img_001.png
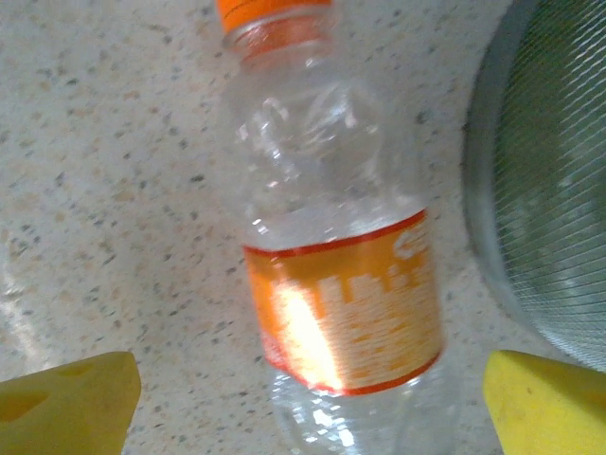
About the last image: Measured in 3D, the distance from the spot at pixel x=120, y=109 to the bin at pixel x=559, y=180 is 0.148 metres.
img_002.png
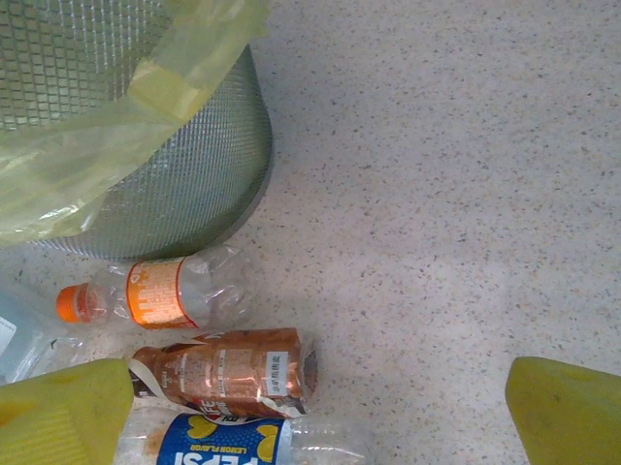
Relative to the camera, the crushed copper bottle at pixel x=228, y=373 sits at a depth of 0.247 metres.
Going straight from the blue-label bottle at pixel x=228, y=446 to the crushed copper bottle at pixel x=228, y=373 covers 0.044 metres.
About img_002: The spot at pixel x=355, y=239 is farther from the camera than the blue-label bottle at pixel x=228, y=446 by 0.085 metres.
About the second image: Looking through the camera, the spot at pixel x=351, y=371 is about 0.294 metres away.
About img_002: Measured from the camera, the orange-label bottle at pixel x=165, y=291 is 0.267 metres away.
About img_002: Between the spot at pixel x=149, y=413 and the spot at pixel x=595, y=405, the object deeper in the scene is the spot at pixel x=149, y=413.
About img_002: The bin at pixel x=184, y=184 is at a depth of 0.225 metres.
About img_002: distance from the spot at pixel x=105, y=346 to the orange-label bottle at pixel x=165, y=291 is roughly 0.106 metres
